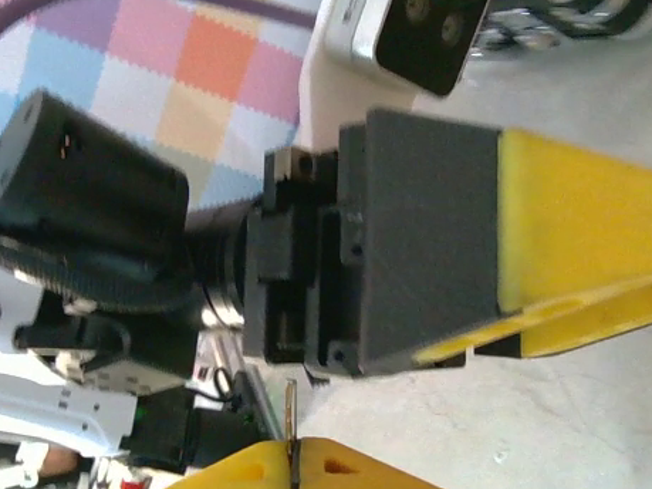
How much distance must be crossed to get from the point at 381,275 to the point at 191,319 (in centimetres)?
12.5

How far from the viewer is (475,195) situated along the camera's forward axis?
109mm

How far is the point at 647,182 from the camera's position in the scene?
0.345ft

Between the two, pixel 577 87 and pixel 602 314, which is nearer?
pixel 602 314

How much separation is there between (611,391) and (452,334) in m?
0.175

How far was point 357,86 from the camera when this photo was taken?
17.9 centimetres

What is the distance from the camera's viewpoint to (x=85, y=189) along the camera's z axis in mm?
171

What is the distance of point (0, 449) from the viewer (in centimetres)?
107.1

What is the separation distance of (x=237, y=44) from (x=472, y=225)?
27.59 inches

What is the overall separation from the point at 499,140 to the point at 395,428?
0.300 m

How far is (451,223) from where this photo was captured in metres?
0.111

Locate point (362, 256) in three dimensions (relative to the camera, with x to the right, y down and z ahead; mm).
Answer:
(8, 3, 124)

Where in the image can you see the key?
(290, 417)

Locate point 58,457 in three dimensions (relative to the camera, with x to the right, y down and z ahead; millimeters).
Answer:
(-591, 471, 1177)

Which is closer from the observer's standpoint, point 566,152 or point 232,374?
point 566,152

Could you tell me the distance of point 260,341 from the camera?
0.144 metres

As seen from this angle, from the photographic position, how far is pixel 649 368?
235 mm

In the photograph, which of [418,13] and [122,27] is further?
[122,27]
